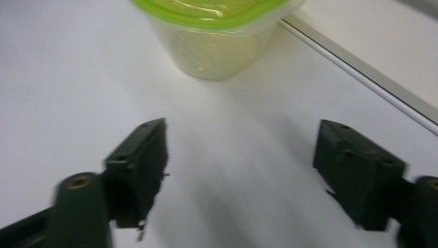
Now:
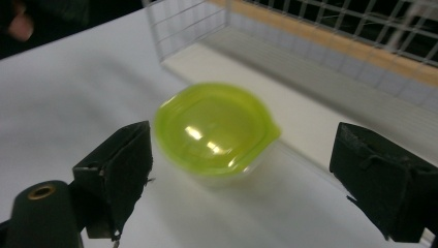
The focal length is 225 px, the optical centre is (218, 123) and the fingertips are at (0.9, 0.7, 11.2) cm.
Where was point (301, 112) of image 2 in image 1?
out of view
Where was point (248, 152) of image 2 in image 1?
[247, 9]
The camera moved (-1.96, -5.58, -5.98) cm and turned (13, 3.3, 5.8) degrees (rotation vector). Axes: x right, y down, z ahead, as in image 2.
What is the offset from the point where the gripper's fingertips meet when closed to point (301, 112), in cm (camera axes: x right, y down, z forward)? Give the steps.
Match in image 1: out of view, so can't triangulate
Depth ≈ 27.2 cm
Right of the camera = (x - centre x) · depth / focal length = (301 - 218) · 27.2 / 225 = 10.0 cm
Down from the camera = (y - centre y) · depth / focal length = (112 - 123) · 27.2 / 225 = -1.3 cm
From the fingertips = (right, down, depth) - fingertips = (10.0, -1.3, 27.2) - (0.9, 0.7, 11.2) = (9.1, -2.0, 16.0) cm
Between the fingers? no
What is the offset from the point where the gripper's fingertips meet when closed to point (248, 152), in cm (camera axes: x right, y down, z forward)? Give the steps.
Match in image 1: (247, 9)
Lens distortion: small
Corrected for the turn = (247, 9) rotated by (-13, -3.3, -5.8) degrees = (224, 66)
Shift in y = 66 - 152 = -86 px
Pixels from centre = 66 - 123 = -57 px
Depth = (focal length · move down - pixels from centre · move ahead) / shift = (225 · (-5.58) - (-57) · (-5.98)) / (-86) = (-1255.5 - 340.86) / (-86) = -1596.36 / (-86) = 18.6 cm
Right of the camera = (x - centre x) · depth / focal length = (248 - 218) · 18.6 / 225 = 2.5 cm
Down from the camera = (y - centre y) · depth / focal length = (152 - 123) · 18.6 / 225 = 2.4 cm
From the fingertips = (right, down, depth) - fingertips = (2.5, 2.4, 18.6) - (0.9, 0.7, 11.2) = (1.6, 1.7, 7.4) cm
Between the fingers? no
